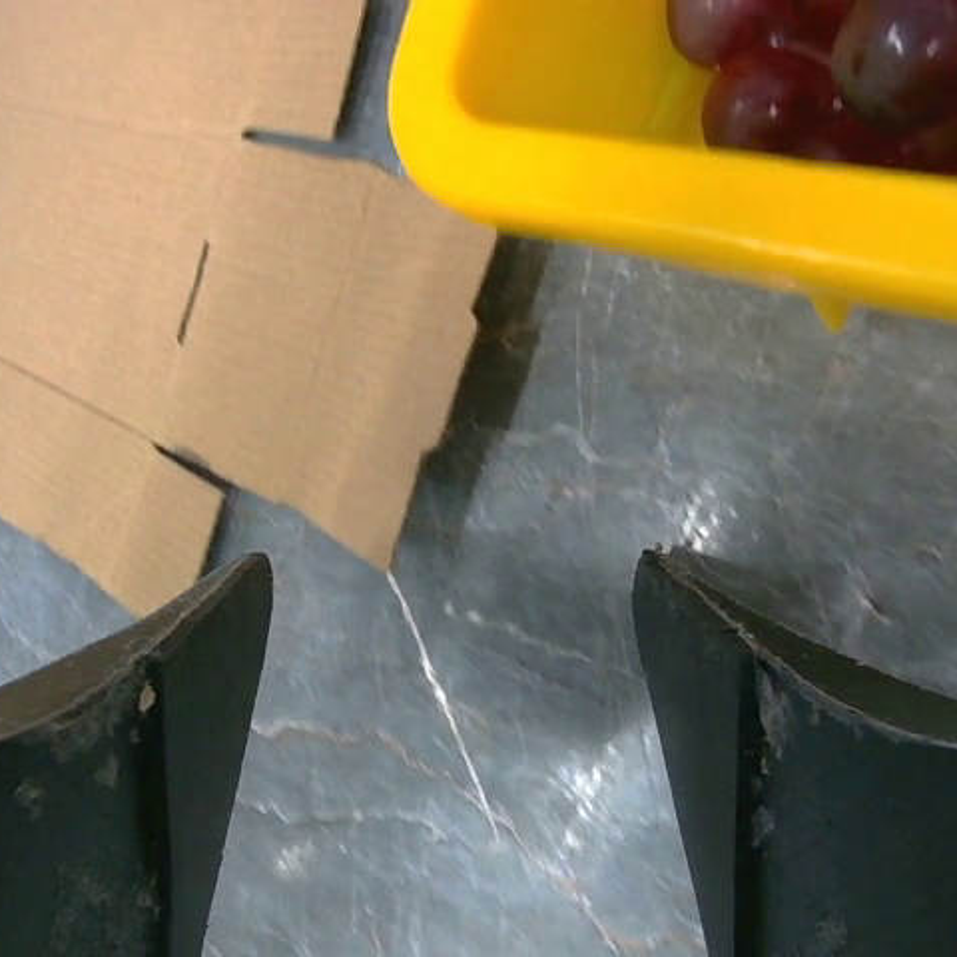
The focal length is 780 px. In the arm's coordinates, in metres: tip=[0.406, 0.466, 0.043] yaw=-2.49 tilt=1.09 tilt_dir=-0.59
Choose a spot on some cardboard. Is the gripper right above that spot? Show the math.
Cardboard: pixel (200, 294)
Spot straight below the gripper: (508, 573)
Error right in the image ≈ -0.094 m
Error up in the image ≈ 0.079 m
Image right, in the arm's axes = (cos(yaw), sin(yaw)) = (cos(-2.49), sin(-2.49)) = (-0.795, -0.606)
Image up, in the arm's axes = (-sin(yaw), cos(yaw)) = (0.606, -0.795)
Move = error right × image right + error up × image up = -0.094 × (-0.795, -0.606) + 0.079 × (0.606, -0.795) = (0.123, -0.006) m
Goal = tip + move = (0.406, 0.466) + (0.123, -0.006) = (0.529, 0.460) m
Length of the move = √(0.123² + (-0.006)²) = 0.123 m
Lined up (within 0.02 m)? 0.123 ≥ 0.02, so no
